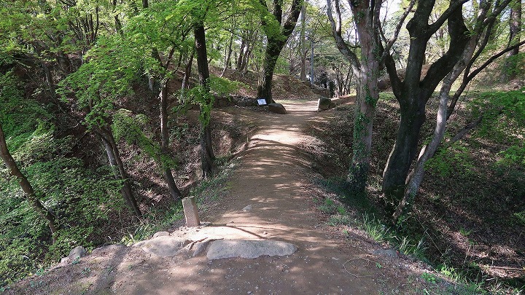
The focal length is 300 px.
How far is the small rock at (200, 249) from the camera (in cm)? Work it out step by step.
Endpoints: (192, 253), (210, 241)
True span ≈ 32.0 cm
Span in the image = √((210 − 192)² + (253 − 241)²) = 22 px
Distance = focal length × true span / span in the image = 300 × 32.0 / 22 = 436.4 cm
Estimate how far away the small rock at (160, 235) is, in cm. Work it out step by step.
Endpoints: (152, 236), (169, 233)
True span ≈ 29.6 cm
Span in the image = √((169 − 152)² + (236 − 233)²) = 17 px
Distance = focal length × true span / span in the image = 300 × 29.6 / 17 = 522.4 cm
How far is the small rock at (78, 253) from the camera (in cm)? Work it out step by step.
Endpoints: (67, 257), (85, 249)
True span ≈ 32.1 cm
Span in the image = √((85 − 67)² + (257 − 249)²) = 20 px
Distance = focal length × true span / span in the image = 300 × 32.1 / 20 = 481.5 cm
